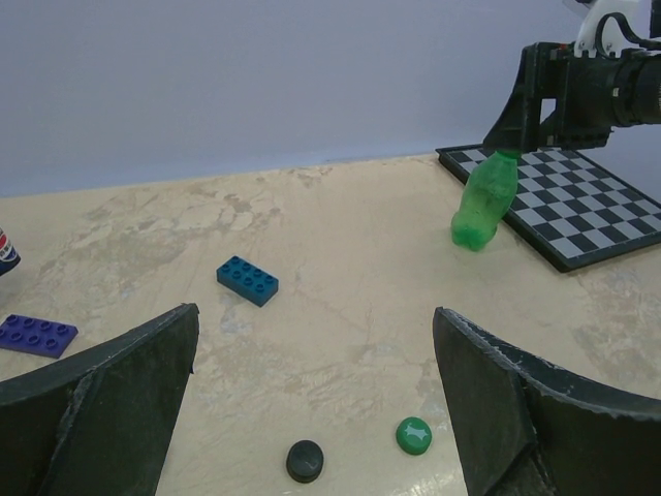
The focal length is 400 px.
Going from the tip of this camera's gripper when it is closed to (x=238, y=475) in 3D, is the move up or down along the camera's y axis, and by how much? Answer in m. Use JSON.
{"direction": "down", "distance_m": 0.153}

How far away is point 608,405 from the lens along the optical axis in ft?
0.215

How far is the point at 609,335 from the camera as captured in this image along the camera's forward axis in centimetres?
48.0

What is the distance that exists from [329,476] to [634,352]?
15.17 inches

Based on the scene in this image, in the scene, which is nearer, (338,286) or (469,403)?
(469,403)

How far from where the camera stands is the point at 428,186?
0.671 m

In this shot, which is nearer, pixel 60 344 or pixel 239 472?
pixel 239 472

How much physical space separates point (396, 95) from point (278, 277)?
0.400 metres

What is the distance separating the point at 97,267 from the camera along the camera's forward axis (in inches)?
17.69

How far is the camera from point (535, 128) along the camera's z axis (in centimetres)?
41.1

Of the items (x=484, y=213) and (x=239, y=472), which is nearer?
(x=239, y=472)

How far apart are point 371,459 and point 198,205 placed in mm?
390

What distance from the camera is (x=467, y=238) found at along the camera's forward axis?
0.548 meters

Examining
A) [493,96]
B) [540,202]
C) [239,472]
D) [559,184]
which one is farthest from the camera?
[493,96]

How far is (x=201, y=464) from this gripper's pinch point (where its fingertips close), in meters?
0.244

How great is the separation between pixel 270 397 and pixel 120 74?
0.436m

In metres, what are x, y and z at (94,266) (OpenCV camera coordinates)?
(-0.273, 0.017, 0.450)

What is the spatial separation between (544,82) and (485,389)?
0.389 m

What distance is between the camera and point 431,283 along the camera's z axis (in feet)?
1.650

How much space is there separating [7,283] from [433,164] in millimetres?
635

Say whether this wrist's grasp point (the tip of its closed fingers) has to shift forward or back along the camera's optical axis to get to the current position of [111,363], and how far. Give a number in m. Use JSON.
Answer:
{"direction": "back", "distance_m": 0.056}

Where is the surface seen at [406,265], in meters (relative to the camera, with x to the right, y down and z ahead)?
(0.089, 0.018, 0.521)

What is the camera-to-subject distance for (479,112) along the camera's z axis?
0.786 metres

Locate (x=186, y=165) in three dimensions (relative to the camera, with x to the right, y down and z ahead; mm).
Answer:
(-229, -130, 611)

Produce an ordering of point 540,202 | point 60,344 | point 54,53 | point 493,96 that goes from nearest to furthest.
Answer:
1. point 60,344
2. point 54,53
3. point 540,202
4. point 493,96

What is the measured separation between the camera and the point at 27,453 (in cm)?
6.6

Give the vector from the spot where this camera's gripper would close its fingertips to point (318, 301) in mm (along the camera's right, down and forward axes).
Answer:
(-13, 32, 310)
